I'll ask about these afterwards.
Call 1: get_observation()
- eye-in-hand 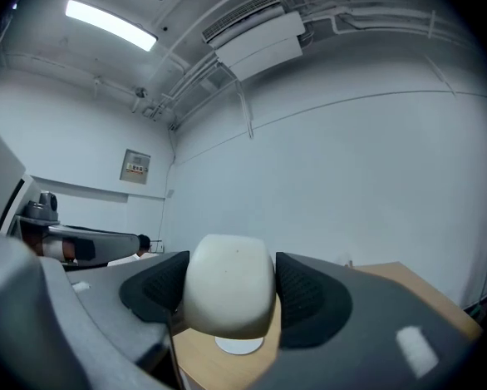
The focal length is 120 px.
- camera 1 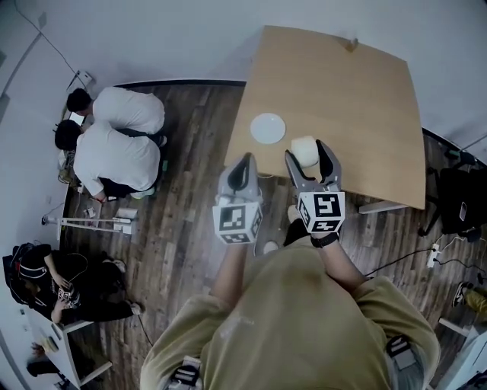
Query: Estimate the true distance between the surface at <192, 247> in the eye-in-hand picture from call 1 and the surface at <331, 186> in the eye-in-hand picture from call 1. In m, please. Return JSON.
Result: {"answer_m": 1.69}
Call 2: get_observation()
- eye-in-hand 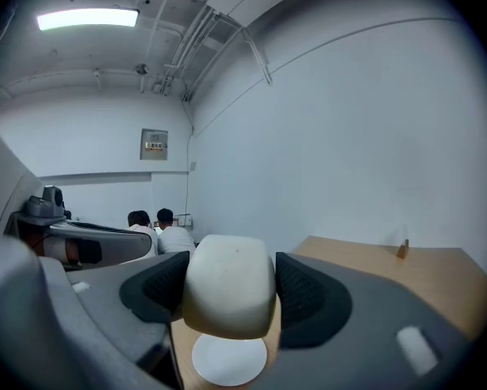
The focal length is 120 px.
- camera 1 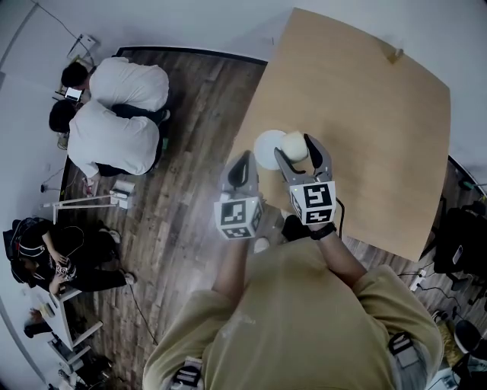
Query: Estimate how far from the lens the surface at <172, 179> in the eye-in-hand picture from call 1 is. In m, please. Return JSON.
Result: {"answer_m": 2.03}
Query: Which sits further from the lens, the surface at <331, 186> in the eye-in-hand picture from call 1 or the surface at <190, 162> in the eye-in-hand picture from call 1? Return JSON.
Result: {"answer": "surface at <190, 162> in the eye-in-hand picture from call 1"}
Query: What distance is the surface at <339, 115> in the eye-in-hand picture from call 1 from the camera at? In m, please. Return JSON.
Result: {"answer_m": 0.83}
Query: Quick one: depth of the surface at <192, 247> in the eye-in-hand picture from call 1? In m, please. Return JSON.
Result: {"answer_m": 1.54}
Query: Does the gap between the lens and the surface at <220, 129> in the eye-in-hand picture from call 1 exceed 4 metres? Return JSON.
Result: {"answer": false}
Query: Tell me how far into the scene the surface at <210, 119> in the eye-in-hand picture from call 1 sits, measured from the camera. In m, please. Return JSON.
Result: {"answer_m": 1.71}
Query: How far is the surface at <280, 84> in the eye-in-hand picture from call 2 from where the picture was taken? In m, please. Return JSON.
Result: {"answer_m": 0.79}
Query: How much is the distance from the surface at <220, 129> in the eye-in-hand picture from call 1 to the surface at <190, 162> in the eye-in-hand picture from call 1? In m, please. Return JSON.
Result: {"answer_m": 0.70}
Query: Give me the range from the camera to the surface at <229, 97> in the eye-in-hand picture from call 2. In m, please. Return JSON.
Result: {"answer_m": 1.23}
